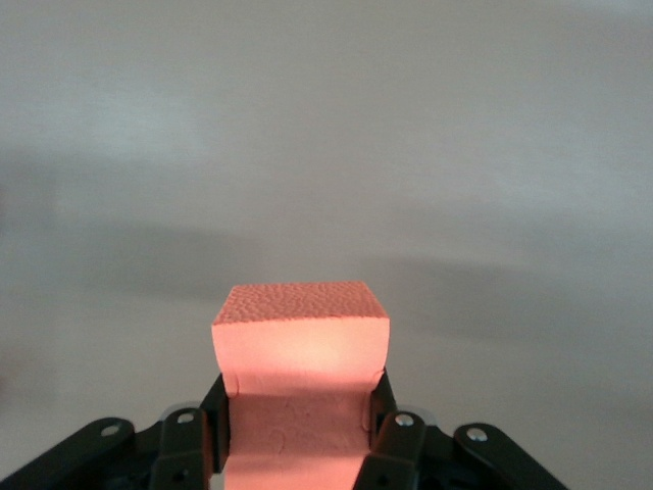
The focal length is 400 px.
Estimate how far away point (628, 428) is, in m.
0.409
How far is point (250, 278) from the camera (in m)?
0.384
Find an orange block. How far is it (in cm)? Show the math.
Pixel: (302, 347)
Edge pixels: (225, 385), (374, 385)
Size in the image = 374 - 225 = 149 px
Physical size ≈ 5.1 cm
Depth = focal length · physical size / size in the image = 400 · 5.1 / 149 = 13.7 cm
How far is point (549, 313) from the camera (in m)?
0.387
